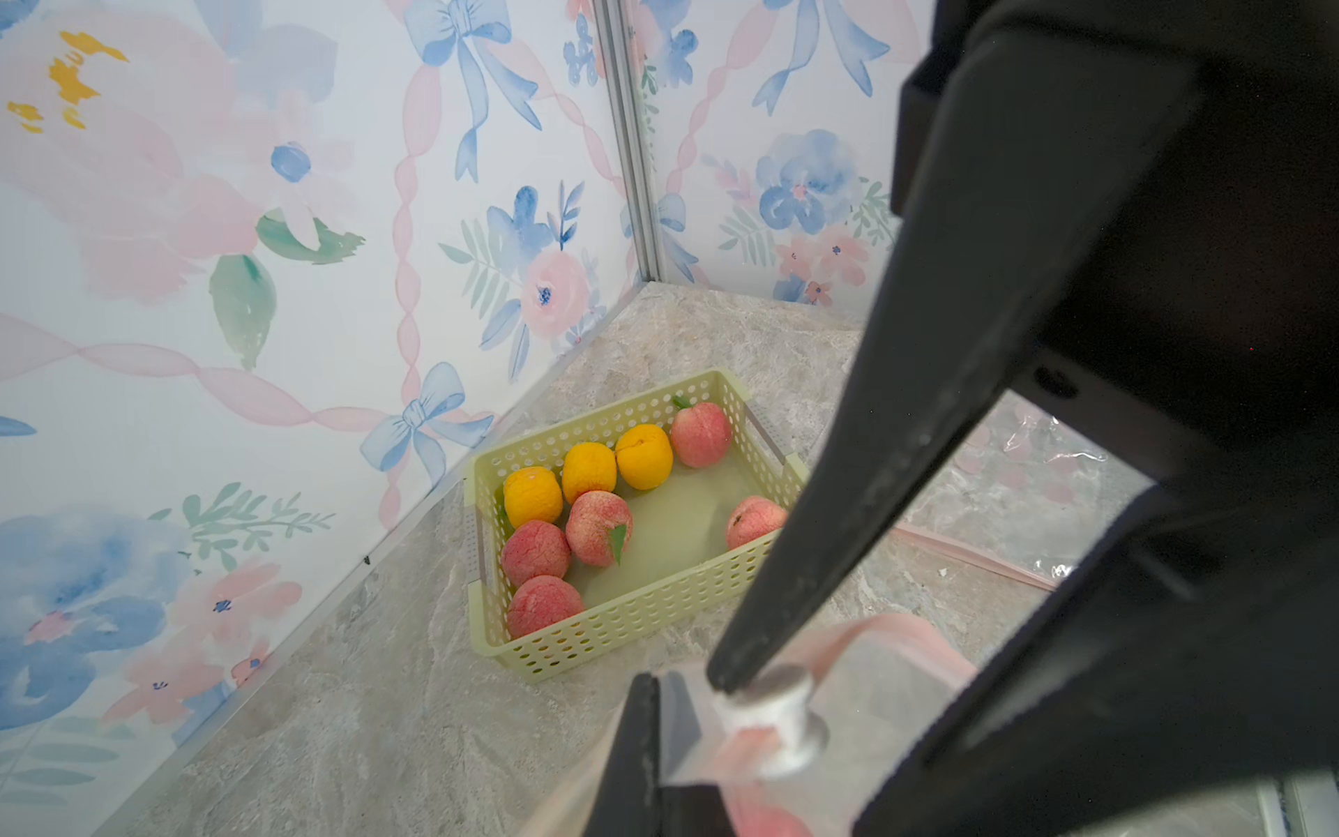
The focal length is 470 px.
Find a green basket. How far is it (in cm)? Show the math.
Location: (676, 545)
Edges: (580, 416), (667, 623)
Apparent size = sqrt((667 - 580)^2 + (623 - 416)^2) = 225 px
Physical size ≈ 21.8 cm
Distance = focal length * physical size / apparent size = 470 * 21.8 / 225 = 45.5 cm
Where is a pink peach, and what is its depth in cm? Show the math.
Location: (537, 553)
Edges: (501, 557), (567, 544)
Apparent size = sqrt((567 - 501)^2 + (557 - 544)^2) = 67 px
Physical size ≈ 5.9 cm
Distance = focal length * physical size / apparent size = 470 * 5.9 / 67 = 41.4 cm
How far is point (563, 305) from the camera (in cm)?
73.2
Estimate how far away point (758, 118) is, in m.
0.665
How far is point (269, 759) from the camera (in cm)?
38.6
